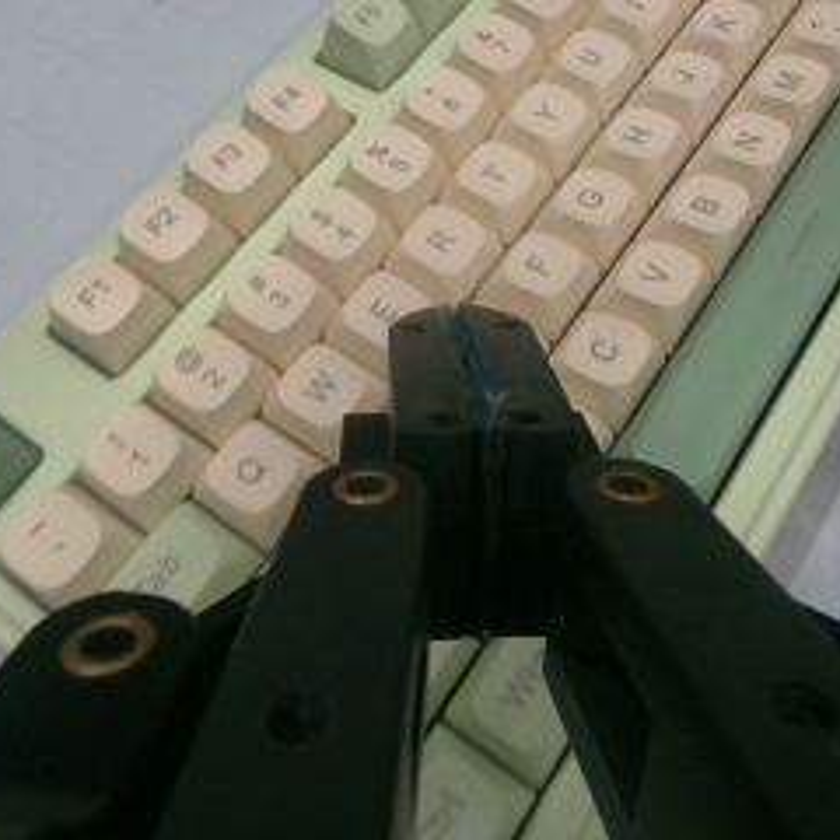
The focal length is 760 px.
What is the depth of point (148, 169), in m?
0.207
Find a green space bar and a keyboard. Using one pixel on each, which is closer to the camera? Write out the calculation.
Green space bar: at (708, 397), depth ≈ 12.9 cm
Keyboard: at (663, 173), depth ≈ 15.1 cm
Comparison: 12.9 < 15.1
Closer: green space bar
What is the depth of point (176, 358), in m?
0.135
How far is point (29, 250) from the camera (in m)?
0.199
